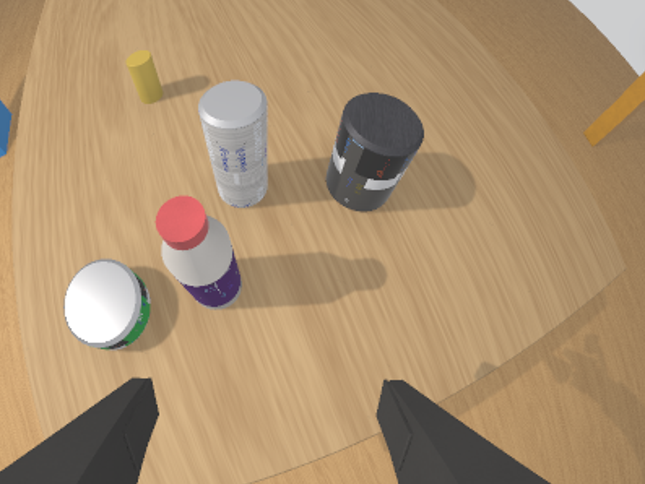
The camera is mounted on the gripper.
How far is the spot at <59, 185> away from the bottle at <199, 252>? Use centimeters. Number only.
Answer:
28.9
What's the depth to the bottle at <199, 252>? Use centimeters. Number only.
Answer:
20.4
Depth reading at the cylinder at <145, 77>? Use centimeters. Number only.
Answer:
35.6
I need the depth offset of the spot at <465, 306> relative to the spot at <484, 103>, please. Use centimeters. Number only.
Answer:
-13.3
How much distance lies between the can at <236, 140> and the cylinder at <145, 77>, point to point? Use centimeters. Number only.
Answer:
22.1
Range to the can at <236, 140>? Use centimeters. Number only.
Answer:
25.1
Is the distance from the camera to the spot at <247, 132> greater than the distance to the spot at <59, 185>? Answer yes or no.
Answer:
No.
